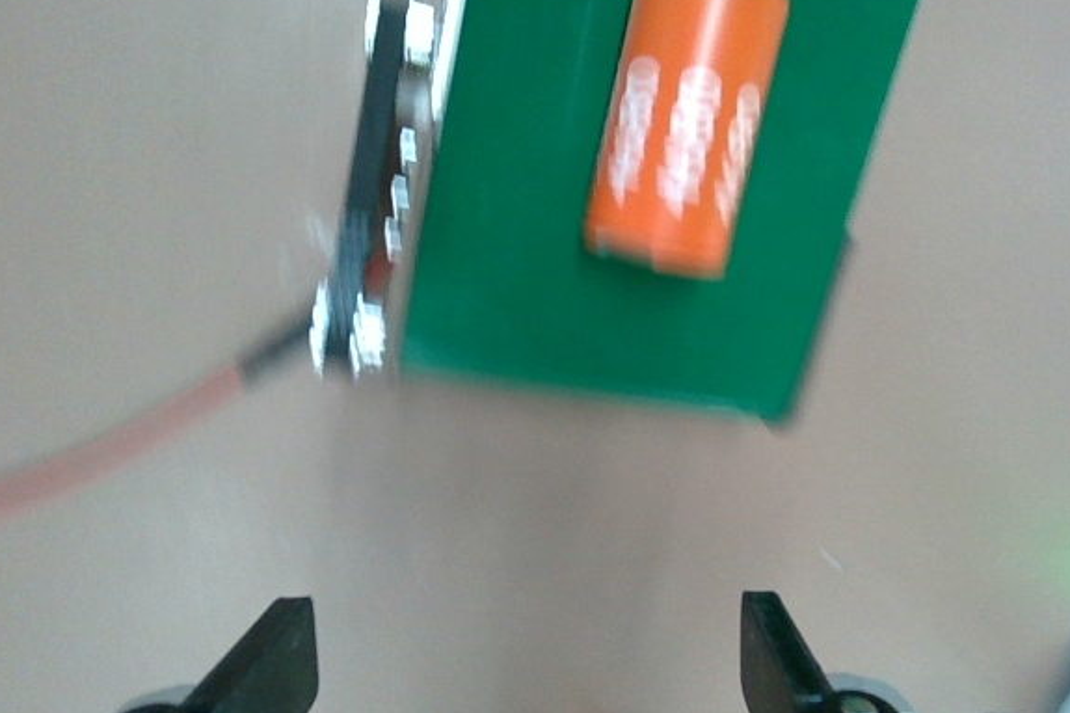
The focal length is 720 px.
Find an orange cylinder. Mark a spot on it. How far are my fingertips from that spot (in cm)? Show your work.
Where the fingertips would meet: pixel (533, 610), depth ≈ 16.4 cm
Orange cylinder: pixel (708, 21), depth ≈ 20.2 cm
Forward = object depth - fingertip depth = 20.2 - 16.4 = 3.8 cm
Right of the fingertips ≈ 4.7 cm
Down from the fingertips ≈ -15.1 cm
Total distance = √(forward² + right² + down²) = √(3.8² + 4.7² + (-15.1)²) = 16.3 cm
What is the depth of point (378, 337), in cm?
24.1
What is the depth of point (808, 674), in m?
0.116
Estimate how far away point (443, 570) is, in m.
0.342
